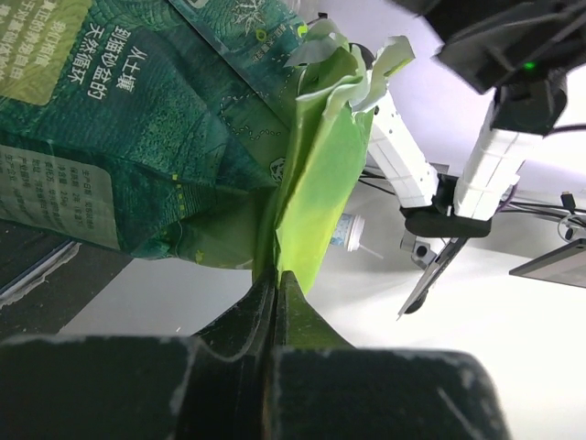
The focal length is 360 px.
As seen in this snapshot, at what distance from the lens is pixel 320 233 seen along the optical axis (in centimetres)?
16.1

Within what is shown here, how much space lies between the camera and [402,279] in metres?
0.947

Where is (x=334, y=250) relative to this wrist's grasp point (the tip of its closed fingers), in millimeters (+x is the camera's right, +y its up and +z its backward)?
(128, -63, -877)

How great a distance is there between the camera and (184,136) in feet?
0.397

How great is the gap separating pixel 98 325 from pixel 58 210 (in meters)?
0.197

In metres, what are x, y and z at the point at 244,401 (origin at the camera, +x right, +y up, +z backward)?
(-0.008, -0.030, -0.060)

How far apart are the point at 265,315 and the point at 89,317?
0.246 meters

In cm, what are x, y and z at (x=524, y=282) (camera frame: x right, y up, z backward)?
(56.0, -14.6, -85.5)

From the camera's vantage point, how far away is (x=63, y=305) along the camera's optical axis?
24.9 centimetres

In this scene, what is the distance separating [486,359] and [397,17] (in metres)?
0.806

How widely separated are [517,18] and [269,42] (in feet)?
0.582

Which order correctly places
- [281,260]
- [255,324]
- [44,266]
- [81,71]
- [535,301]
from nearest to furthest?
1. [255,324]
2. [81,71]
3. [281,260]
4. [44,266]
5. [535,301]

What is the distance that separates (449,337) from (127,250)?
94.2 cm

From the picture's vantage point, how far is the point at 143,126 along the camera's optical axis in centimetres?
11.4

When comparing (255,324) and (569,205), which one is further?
(569,205)

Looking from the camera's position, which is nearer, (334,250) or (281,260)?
(281,260)

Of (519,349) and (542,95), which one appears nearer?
(542,95)

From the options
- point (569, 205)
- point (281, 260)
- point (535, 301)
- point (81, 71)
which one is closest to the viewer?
point (81, 71)

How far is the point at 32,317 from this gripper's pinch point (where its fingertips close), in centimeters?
18.4

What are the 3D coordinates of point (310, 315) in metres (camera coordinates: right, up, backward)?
(0.005, -0.023, -0.089)

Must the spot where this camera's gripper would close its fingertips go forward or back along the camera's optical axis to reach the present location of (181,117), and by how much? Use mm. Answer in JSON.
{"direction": "back", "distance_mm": 29}

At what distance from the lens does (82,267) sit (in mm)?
257

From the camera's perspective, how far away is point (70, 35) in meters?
0.114

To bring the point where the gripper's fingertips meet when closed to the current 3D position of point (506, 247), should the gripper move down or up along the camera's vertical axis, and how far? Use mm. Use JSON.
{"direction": "down", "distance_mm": 42}

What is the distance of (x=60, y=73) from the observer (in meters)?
0.111

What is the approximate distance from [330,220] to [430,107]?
0.702 metres

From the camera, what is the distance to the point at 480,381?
0.032m
